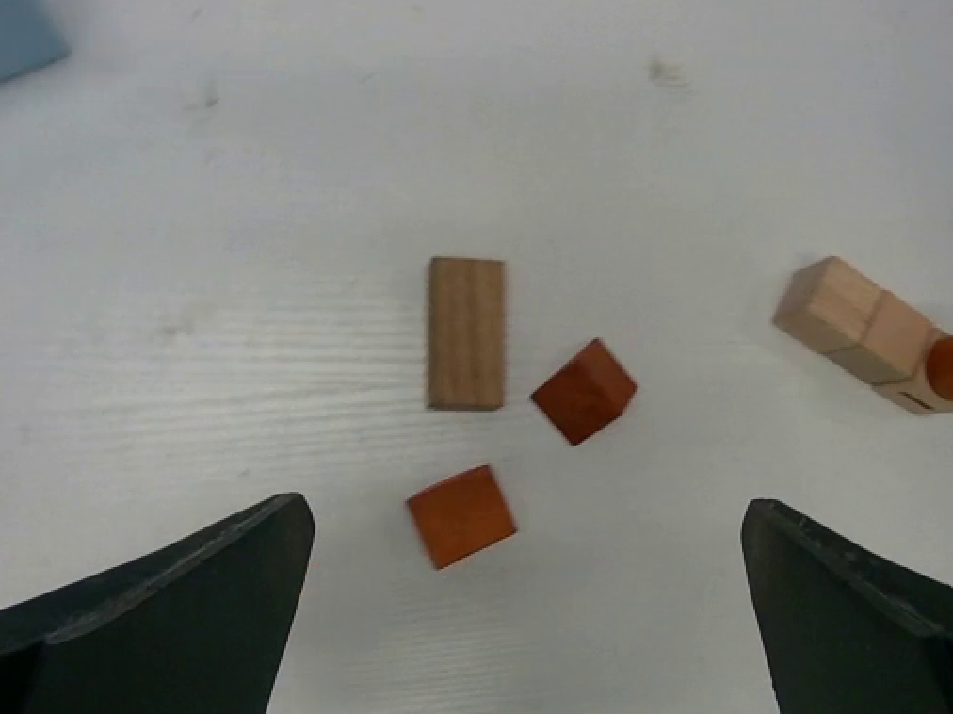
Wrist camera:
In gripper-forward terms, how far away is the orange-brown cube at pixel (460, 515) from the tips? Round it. 7cm
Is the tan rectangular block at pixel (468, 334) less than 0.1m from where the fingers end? nope
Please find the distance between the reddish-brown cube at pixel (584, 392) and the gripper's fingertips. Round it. 16cm
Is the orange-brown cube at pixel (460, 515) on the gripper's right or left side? left
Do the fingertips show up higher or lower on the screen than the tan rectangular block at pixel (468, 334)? lower
